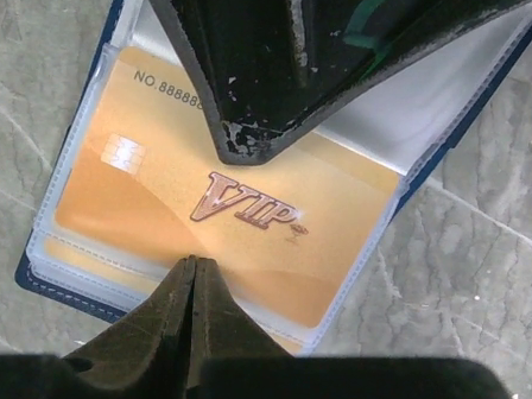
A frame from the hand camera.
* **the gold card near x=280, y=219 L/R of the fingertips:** right
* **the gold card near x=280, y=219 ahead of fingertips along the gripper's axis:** 1.2 cm
